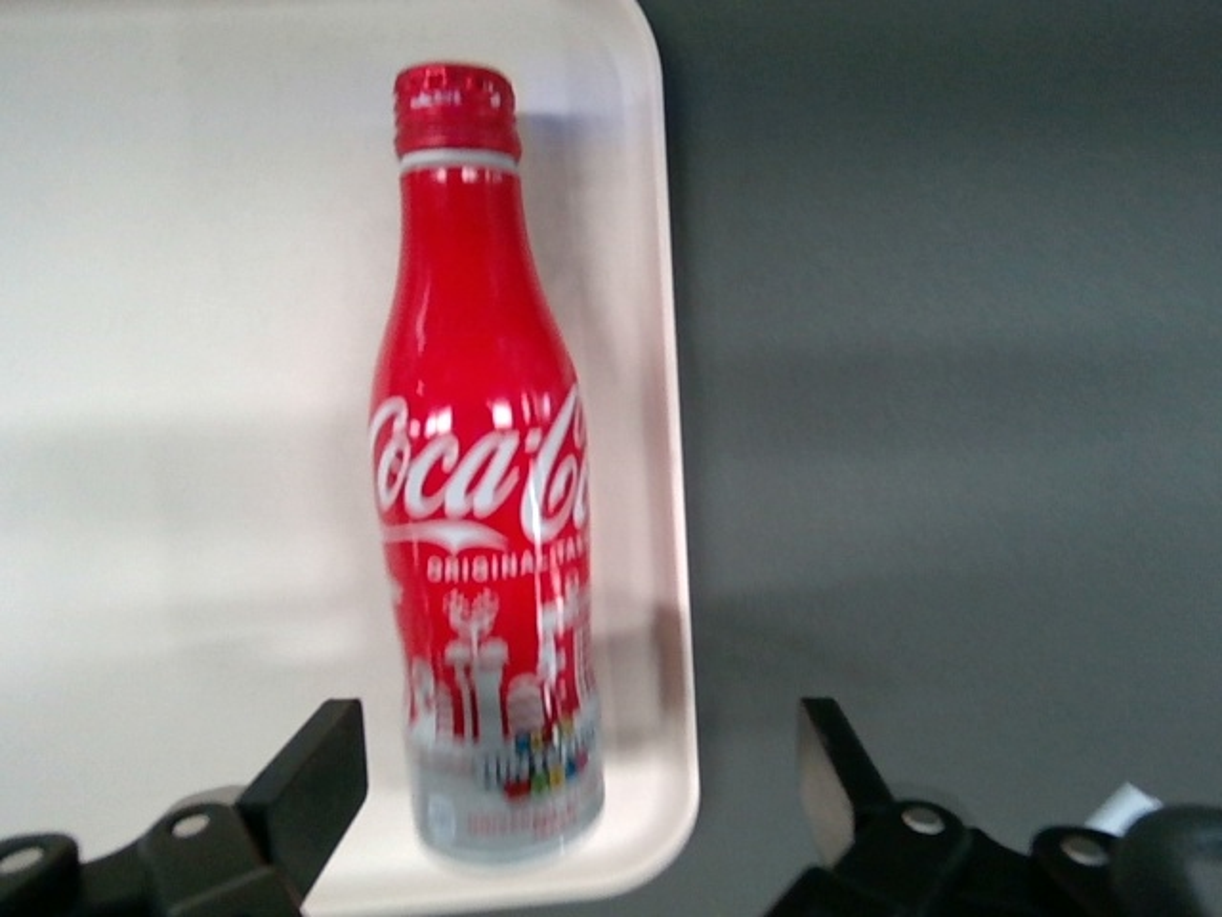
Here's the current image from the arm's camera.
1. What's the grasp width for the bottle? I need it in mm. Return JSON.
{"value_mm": 49}
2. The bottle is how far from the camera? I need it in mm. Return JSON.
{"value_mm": 160}
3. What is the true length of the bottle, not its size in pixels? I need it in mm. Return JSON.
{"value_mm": 185}
